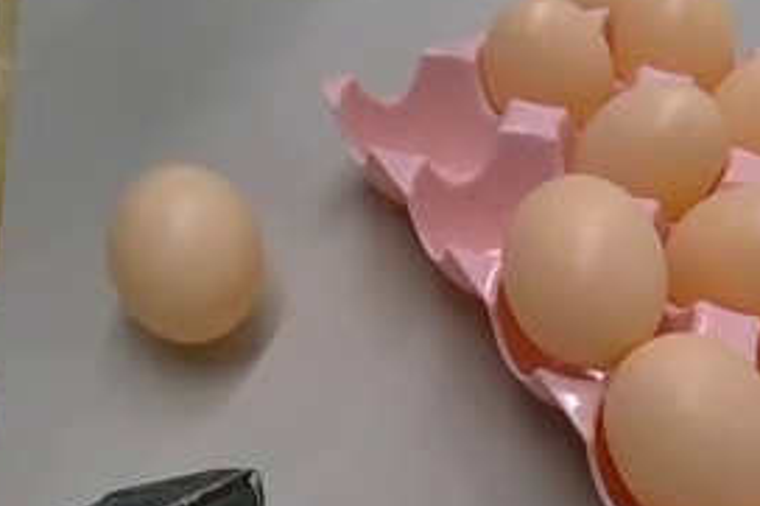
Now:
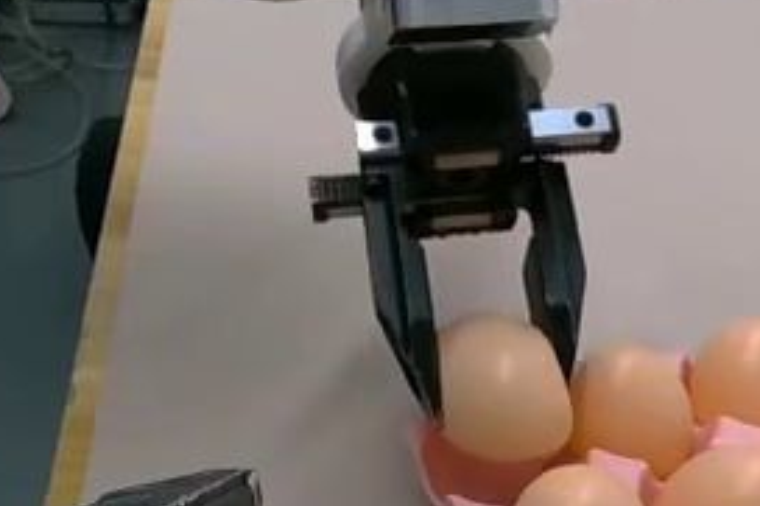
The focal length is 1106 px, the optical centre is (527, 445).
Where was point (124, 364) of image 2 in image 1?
[33, 53]
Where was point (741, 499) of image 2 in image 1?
[656, 134]
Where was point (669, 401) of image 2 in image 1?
[585, 52]
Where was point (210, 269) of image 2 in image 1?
out of view
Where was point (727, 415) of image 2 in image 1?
[647, 67]
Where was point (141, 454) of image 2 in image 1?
[60, 137]
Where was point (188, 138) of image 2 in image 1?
out of view
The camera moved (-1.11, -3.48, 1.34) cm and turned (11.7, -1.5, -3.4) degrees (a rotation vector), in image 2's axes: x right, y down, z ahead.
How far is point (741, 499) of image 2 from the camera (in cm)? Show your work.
Match in image 1: (656, 134)
Lens distortion: small
Corrected for the turn = (656, 134) rotated by (-11.7, 1.5, 3.4) degrees = (692, 375)
Disparity in y = 375 - 499 = -124 px
Pixels from centre = 375 - 445 = -70 px
Depth = (focal length · move down - pixels from centre · move ahead) / disparity = (1106 · (-3.48) - (-70) · 1.34) / (-124) = (-3848.88 - (-93.8)) / (-124) = -3755.08 / (-124) = 30.3 cm
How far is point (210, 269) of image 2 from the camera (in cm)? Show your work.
Match in image 1: out of view, so can't triangulate
Depth ≈ 41.4 cm
